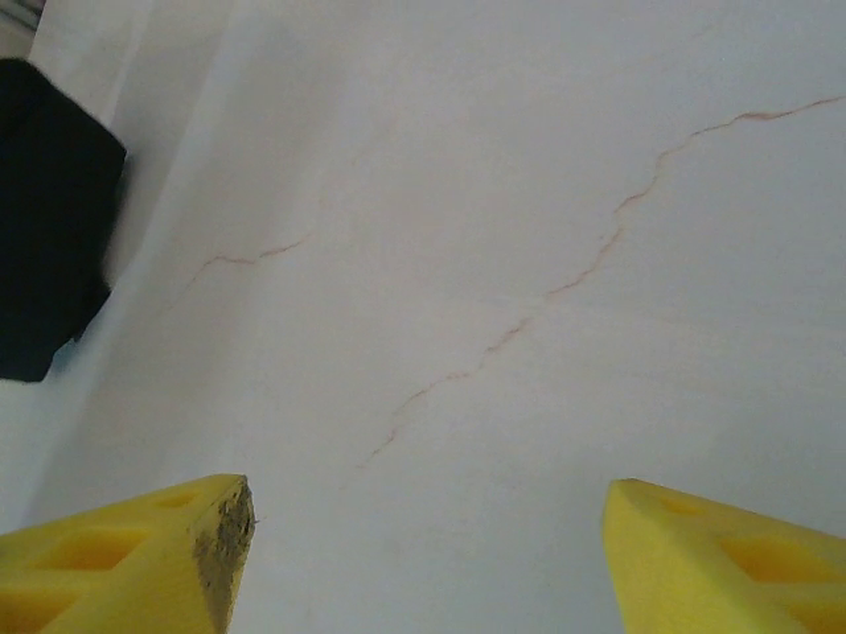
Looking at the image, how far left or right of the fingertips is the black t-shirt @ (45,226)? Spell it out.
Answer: Left: nine inches
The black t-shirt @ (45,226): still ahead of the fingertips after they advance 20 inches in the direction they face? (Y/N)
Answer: N
